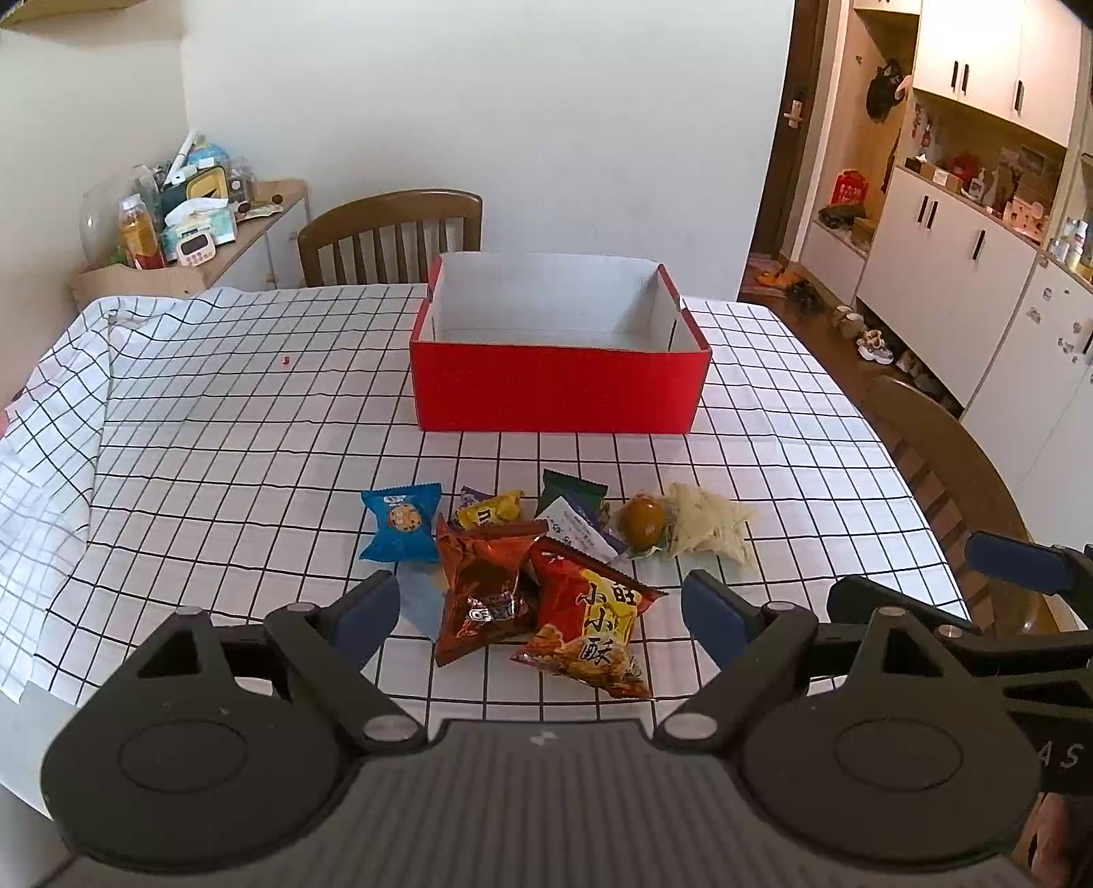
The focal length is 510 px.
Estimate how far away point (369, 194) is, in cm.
119.4
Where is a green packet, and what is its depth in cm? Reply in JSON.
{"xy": [589, 494], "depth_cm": 41.0}
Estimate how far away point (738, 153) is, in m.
1.164
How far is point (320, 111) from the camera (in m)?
1.007
